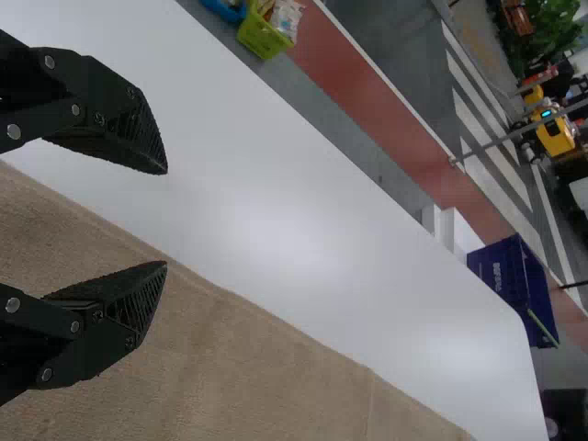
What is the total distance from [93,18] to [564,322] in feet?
17.86

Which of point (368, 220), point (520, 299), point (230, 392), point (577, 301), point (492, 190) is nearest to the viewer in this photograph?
point (230, 392)

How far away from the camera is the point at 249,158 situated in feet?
1.20

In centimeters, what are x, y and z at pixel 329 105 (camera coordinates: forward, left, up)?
(218.1, -21.8, 67.7)

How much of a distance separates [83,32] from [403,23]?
4.51 metres

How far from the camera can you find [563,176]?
7.81 m

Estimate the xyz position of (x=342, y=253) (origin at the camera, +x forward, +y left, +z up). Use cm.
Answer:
(41.4, -5.6, -4.1)

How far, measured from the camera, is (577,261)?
20.672 feet

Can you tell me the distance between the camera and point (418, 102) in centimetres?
341.4

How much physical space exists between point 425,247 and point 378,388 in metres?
0.26

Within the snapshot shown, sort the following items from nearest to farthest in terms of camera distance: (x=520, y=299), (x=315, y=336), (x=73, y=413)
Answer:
(x=73, y=413) → (x=315, y=336) → (x=520, y=299)

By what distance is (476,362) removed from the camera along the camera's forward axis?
1.785 ft

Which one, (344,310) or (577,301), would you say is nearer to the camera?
(344,310)

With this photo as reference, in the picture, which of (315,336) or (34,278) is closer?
(34,278)

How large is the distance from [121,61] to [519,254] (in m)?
2.27

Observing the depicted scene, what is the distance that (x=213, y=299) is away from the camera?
0.919 feet

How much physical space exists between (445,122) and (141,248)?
4.04 metres

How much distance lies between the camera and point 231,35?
1.75m

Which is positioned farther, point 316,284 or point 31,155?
point 316,284

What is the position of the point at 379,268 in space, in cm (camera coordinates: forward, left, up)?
(45.6, -10.9, -6.5)

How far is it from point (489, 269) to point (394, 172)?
86.3cm

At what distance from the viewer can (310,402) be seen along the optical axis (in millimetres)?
311

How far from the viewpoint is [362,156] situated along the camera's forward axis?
2.24 metres
